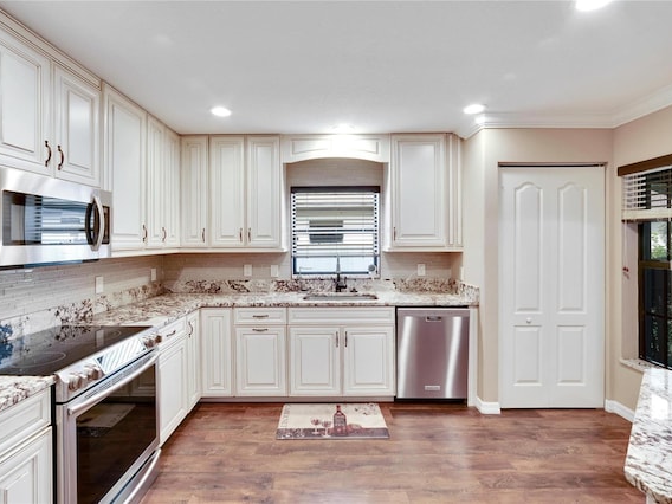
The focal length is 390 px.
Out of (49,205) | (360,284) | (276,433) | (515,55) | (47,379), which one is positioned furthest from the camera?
(360,284)

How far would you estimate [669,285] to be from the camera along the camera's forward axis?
287 centimetres

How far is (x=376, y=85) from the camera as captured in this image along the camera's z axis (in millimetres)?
2516

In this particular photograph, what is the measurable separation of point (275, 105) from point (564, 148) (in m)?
2.36

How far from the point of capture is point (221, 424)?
2.99 metres

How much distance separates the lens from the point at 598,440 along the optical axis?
2.77 meters

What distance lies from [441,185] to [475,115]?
2.30 feet

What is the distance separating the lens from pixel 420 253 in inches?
155

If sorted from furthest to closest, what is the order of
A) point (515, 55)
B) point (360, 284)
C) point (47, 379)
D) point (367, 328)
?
point (360, 284), point (367, 328), point (515, 55), point (47, 379)

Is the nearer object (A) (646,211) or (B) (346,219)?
(A) (646,211)

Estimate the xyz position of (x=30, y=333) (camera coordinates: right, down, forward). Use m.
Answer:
(-1.71, 0.45, 2.13)

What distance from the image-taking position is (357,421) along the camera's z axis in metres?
3.02

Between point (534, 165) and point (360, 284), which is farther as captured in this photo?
point (360, 284)

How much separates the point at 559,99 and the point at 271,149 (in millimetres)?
2363

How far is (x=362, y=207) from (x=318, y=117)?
1.17 metres

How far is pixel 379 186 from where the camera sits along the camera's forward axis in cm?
401

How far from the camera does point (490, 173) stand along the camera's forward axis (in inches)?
125

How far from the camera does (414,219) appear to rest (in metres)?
3.64

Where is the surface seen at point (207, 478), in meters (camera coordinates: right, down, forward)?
(-0.77, 1.35, 2.29)

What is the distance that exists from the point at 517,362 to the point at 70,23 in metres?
3.70

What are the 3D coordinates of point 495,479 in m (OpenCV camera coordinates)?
(0.94, 1.35, 2.31)

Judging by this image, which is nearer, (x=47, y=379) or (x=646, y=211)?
(x=47, y=379)

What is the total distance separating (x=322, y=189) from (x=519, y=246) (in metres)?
1.94
